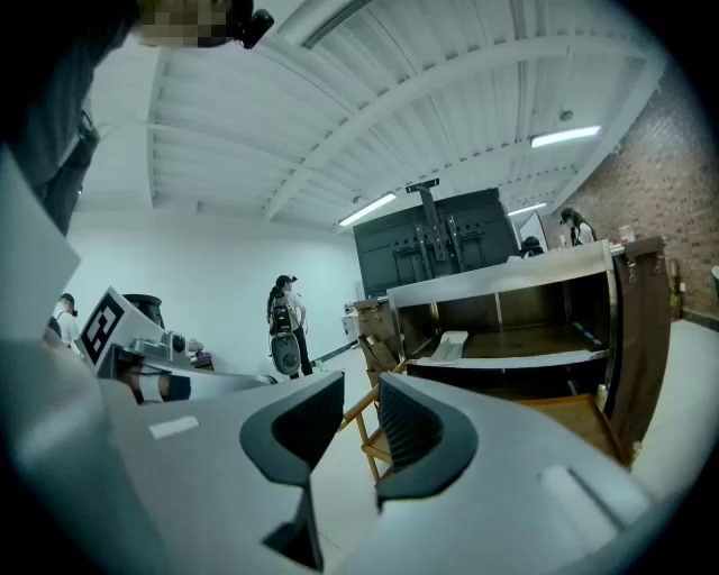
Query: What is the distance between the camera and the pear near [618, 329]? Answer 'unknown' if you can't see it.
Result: unknown
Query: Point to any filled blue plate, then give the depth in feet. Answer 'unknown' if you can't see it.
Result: unknown
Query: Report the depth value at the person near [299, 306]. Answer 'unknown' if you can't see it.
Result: About 6.3 feet.
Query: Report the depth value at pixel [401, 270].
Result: About 3.9 feet.
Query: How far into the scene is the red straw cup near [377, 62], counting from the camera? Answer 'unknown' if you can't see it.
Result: unknown
